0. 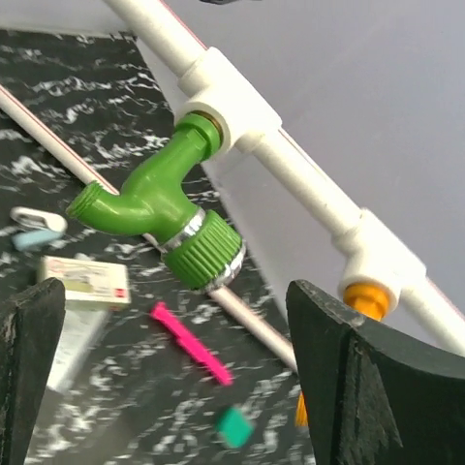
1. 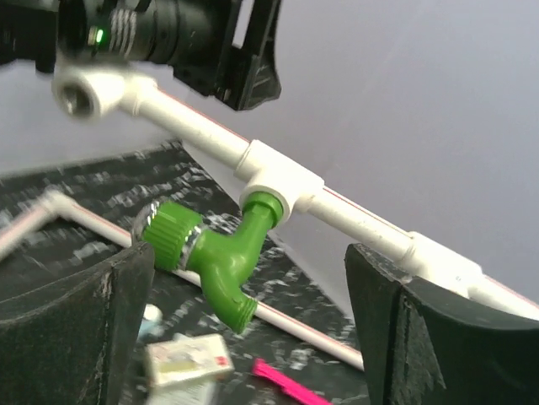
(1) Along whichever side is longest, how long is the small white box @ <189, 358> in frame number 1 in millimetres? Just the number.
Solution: 115
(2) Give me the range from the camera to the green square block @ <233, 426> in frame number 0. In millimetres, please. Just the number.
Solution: 594
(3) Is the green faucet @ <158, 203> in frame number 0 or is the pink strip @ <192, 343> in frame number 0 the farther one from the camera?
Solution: pink strip
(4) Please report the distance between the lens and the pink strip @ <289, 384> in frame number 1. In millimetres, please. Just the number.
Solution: 572
